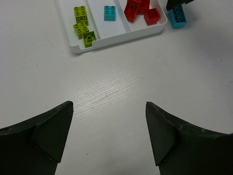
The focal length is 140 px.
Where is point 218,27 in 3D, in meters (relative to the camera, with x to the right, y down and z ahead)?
(0.310, -0.180, 0.417)

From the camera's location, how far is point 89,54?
37.1cm

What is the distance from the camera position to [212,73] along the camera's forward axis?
37.6 centimetres

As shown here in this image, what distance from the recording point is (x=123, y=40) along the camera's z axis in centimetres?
37.9

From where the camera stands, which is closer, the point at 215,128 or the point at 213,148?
the point at 213,148

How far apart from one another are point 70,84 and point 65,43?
11.3cm

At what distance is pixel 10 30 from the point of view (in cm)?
37.7

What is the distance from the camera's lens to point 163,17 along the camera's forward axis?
0.378 meters

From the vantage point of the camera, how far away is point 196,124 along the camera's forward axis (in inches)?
13.30

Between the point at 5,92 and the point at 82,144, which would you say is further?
the point at 5,92

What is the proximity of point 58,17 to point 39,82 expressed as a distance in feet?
0.633

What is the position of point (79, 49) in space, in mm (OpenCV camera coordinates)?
(-84, -98, 353)

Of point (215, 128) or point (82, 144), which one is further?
point (215, 128)

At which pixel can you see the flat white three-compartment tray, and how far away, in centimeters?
(120, 36), 35.8 centimeters

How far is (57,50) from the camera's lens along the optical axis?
36.9 cm

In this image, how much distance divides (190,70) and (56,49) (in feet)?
1.170

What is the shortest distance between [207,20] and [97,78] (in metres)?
0.371

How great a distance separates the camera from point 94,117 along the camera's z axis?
32.9 cm
